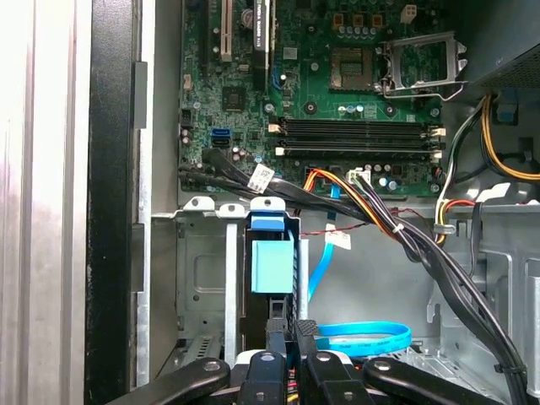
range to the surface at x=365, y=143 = 11.8 in
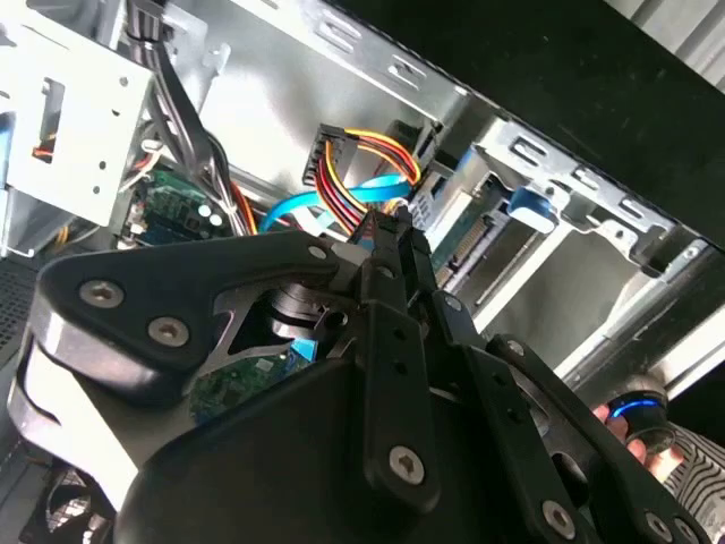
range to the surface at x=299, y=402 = 2.9 in
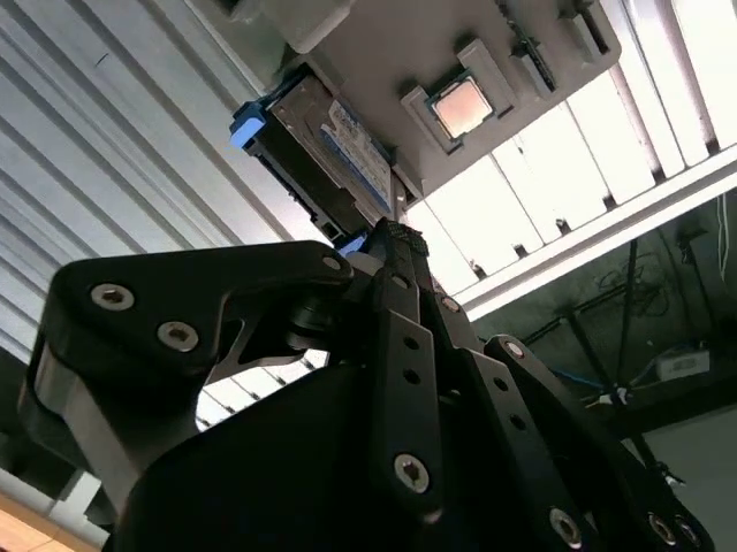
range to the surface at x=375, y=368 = 3.3 in
